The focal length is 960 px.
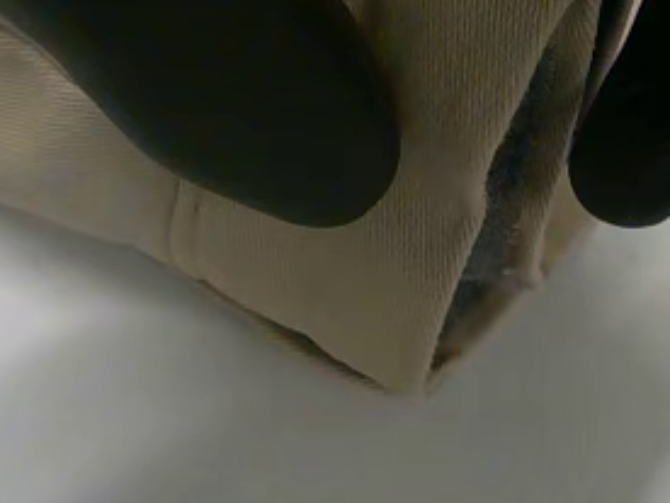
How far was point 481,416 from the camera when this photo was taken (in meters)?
0.17

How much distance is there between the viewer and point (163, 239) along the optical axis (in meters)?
0.16

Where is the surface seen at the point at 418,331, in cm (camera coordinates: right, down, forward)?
(1.3, 1.2, 14.5)

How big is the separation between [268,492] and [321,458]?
1.0cm

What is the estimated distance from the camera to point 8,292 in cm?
15.8

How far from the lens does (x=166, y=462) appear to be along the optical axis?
0.480 feet

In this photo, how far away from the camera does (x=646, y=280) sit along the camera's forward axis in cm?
19.7

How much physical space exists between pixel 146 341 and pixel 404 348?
41 millimetres

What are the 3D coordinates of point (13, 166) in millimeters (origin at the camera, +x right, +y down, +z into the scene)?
(-49, -13, 158)

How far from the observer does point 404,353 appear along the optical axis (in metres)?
0.15

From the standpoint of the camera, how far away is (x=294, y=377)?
160 mm

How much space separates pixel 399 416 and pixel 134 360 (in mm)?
43

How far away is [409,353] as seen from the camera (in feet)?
0.49

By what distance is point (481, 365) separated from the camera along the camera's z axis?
6.76 inches

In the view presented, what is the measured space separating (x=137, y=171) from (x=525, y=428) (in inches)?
3.04

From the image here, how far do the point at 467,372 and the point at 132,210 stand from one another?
6.3cm

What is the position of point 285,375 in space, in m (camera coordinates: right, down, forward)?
(-0.008, 0.020, 0.160)

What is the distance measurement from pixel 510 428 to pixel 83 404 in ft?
0.23
